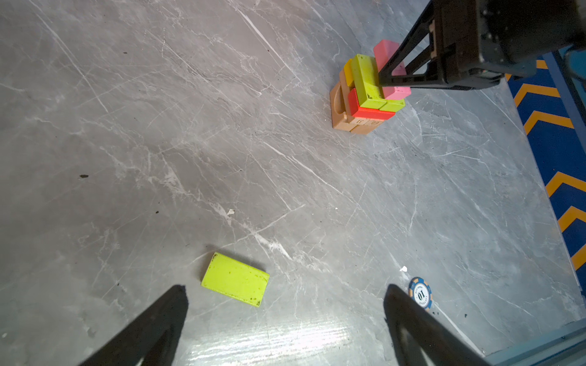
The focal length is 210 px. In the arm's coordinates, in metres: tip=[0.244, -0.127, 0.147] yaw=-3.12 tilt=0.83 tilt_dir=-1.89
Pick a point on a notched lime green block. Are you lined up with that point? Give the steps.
Notched lime green block: pixel (233, 278)
Going straight down, the gripper lands at: (241, 271)
Gap right in the image ≈ -0.007 m
Gap up in the image ≈ -0.006 m
Image right, in the arm's axes = (cos(yaw), sin(yaw)) = (cos(-3.12), sin(-3.12)) = (-1.000, -0.022)
Image up, in the arm's axes = (-sin(yaw), cos(yaw)) = (0.022, -1.000)
Move = gap right × image right + gap up × image up = -0.007 × (-1.000, -0.022) + (-0.006) × (0.022, -1.000) = (0.007, 0.006) m
Target = tip + move = (0.244, -0.127) + (0.007, 0.006) = (0.251, -0.121) m
Length of the move = √(0.007² + 0.006²) = 0.009 m
Lined up (within 0.02 m)? 0.009 < 0.02, so yes
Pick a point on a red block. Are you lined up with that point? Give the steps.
Red block: pixel (359, 112)
Going straight down, the gripper lands at: (241, 271)
Gap right in the image ≈ 0.129 m
Gap up in the image ≈ 0.169 m
Image right, in the arm's axes = (cos(yaw), sin(yaw)) = (cos(-3.12), sin(-3.12)) = (-1.000, -0.022)
Image up, in the arm's axes = (-sin(yaw), cos(yaw)) = (0.022, -1.000)
Move = gap right × image right + gap up × image up = 0.129 × (-1.000, -0.022) + 0.169 × (0.022, -1.000) = (-0.125, -0.172) m
Target = tip + move = (0.244, -0.127) + (-0.125, -0.172) = (0.119, -0.299) m
Length of the move = √((-0.125)² + (-0.172)²) = 0.213 m
Lined up (within 0.02 m)? 0.213 ≥ 0.02, so no
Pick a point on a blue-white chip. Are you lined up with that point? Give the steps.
Blue-white chip: pixel (420, 290)
Going straight down, the gripper lands at: (241, 271)
Gap right in the image ≈ 0.249 m
Gap up in the image ≈ -0.034 m
Image right, in the arm's axes = (cos(yaw), sin(yaw)) = (cos(-3.12), sin(-3.12)) = (-1.000, -0.022)
Image up, in the arm's axes = (-sin(yaw), cos(yaw)) = (0.022, -1.000)
Move = gap right × image right + gap up × image up = 0.249 × (-1.000, -0.022) + (-0.034) × (0.022, -1.000) = (-0.250, 0.029) m
Target = tip + move = (0.244, -0.127) + (-0.250, 0.029) = (-0.006, -0.098) m
Length of the move = √((-0.250)² + 0.029²) = 0.252 m
Lined up (within 0.02 m)? 0.252 ≥ 0.02, so no
